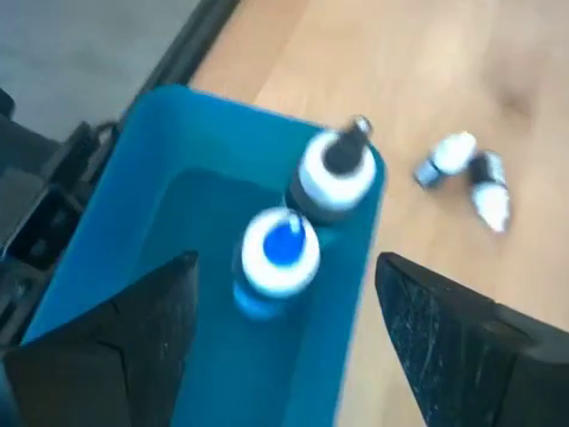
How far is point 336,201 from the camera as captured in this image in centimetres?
14.9

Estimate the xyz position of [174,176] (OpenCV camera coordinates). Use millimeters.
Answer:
(-70, -24, 237)

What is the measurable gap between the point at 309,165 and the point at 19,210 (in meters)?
0.134

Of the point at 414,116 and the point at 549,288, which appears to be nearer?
the point at 549,288

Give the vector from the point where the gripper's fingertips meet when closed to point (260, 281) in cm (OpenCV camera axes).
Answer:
(-0.8, 0.6, 2.4)

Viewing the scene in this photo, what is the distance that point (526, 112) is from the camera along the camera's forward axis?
294 millimetres

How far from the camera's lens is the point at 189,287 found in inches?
3.86

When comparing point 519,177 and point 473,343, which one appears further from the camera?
point 519,177

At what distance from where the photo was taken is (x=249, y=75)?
0.920 ft

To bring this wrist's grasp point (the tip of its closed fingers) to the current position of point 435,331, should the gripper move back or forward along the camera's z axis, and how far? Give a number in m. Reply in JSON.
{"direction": "back", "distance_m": 0.029}

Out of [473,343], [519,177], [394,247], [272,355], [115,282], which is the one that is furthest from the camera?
[519,177]

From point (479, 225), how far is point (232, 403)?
18.6 cm

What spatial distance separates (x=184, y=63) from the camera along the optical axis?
0.898 ft

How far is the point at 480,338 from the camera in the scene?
67mm

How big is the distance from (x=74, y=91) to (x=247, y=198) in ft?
4.003

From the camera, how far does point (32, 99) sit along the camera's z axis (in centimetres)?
115.7

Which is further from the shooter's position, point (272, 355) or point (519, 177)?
point (519, 177)

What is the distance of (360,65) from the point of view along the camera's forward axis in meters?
0.293

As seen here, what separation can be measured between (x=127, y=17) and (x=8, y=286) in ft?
4.615

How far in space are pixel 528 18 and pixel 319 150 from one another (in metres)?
0.291

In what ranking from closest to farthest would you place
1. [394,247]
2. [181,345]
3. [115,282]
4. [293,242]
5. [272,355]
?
[181,345] < [293,242] < [115,282] < [272,355] < [394,247]

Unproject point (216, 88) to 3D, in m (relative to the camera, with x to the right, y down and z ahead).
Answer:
(-0.050, -0.091, 0.274)

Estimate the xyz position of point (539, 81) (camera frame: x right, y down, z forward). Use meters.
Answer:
(0.192, -0.100, 0.306)

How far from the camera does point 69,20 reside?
1280 millimetres

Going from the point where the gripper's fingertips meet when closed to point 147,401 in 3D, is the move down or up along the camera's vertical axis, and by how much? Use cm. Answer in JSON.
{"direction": "down", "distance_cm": 1.9}

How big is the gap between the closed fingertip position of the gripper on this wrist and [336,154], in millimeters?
55

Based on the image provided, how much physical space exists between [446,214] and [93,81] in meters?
1.283
